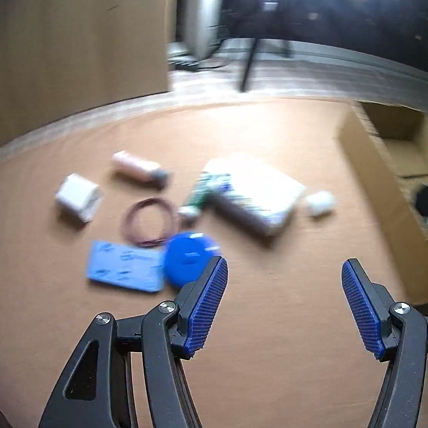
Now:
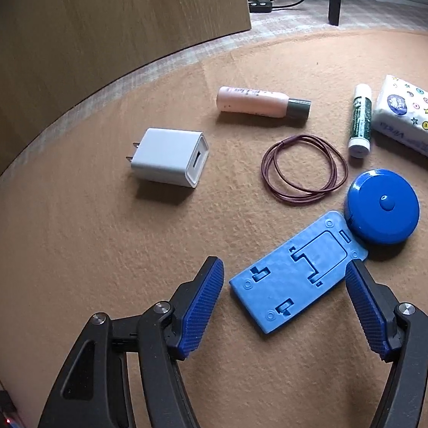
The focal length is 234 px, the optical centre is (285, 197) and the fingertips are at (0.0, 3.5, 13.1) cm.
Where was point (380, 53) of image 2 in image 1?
[267, 124]
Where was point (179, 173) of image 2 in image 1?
[76, 211]
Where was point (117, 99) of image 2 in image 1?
[64, 136]
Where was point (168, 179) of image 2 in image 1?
[74, 212]
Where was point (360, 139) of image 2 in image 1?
[187, 208]
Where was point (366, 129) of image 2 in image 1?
[195, 200]
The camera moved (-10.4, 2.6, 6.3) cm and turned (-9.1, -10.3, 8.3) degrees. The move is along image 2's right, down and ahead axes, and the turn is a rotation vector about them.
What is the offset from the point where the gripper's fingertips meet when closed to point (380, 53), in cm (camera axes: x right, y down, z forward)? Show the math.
Match in image 1: (267, 124)
Lens distortion: too large to triangulate
Estimated depth ≈ 22.3 cm
Right of the camera ≈ 11.2 cm
Down from the camera ≈ -17.1 cm
Offset = (right, down, depth) - fingertips = (11.2, -17.1, 22.3) - (0.0, 3.5, 13.1) = (11.2, -20.6, 9.2) cm
Between the fingers? no
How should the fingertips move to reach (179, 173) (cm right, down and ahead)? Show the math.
Match in image 1: (76, 211)
Lens distortion: too large to triangulate
Estimated depth ≈ 13.3 cm
Right of the camera ≈ -6.6 cm
Down from the camera ≈ -1.5 cm
Offset = (right, down, depth) - fingertips = (-6.6, -1.5, 13.3) - (0.0, 3.5, 13.1) = (-6.6, -5.0, 0.2) cm
Between the fingers? no
